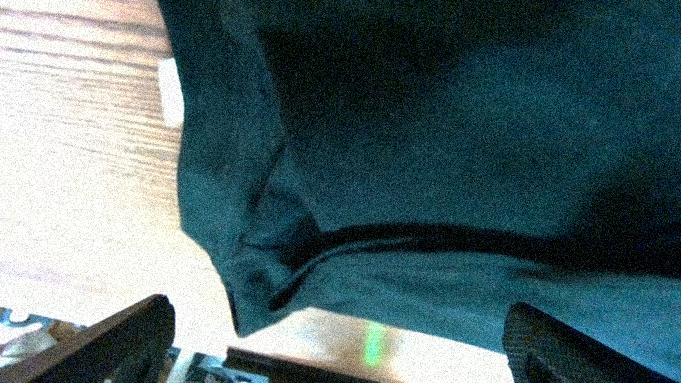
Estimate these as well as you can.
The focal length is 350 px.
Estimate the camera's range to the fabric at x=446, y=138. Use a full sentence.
Relative to the camera, the fabric at x=446, y=138 sits at a depth of 10 centimeters.
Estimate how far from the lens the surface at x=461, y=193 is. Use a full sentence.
In camera coordinates, the surface at x=461, y=193 has a depth of 12 centimeters.
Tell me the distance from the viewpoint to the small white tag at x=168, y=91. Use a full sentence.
Measured from the camera, the small white tag at x=168, y=91 is 11 centimeters away.
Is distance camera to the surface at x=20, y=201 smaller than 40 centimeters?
yep
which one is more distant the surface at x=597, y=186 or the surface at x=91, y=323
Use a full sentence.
Between the surface at x=597, y=186 and the surface at x=91, y=323, the one lying at greater depth is the surface at x=91, y=323.
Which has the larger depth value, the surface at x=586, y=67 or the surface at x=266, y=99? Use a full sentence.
Between the surface at x=586, y=67 and the surface at x=266, y=99, the more distant from the lens is the surface at x=266, y=99.
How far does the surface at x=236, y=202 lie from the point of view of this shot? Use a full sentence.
From where the picture was taken, the surface at x=236, y=202 is about 14 centimeters away.
